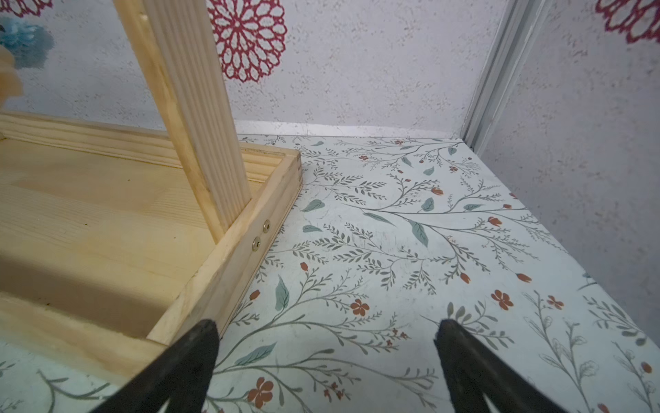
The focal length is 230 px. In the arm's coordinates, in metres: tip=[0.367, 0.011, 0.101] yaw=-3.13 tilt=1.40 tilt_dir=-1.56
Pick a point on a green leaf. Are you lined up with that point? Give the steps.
Green leaf: pixel (264, 350)
Where the gripper would land if lowered vertically: (327, 408)
Gap right in the picture: about -0.047 m
Gap up in the picture: about 0.031 m
Picture right, in the arm's axes = (cos(yaw), sin(yaw)) = (cos(-3.13), sin(-3.13)) = (-1.000, -0.012)
Picture up, in the arm's axes = (-sin(yaw), cos(yaw)) = (0.012, -1.000)
Move = gap right * picture right + gap up * picture up = -0.047 * (-1.000, -0.012) + 0.031 * (0.012, -1.000) = (0.047, -0.030) m
New position = tip + move = (0.367, 0.011) + (0.047, -0.030) = (0.414, -0.019) m
Length of the move = sqrt(0.047^2 + (-0.030)^2) = 0.056 m
Lined up (within 0.02 m)? 0.056 >= 0.02, so no
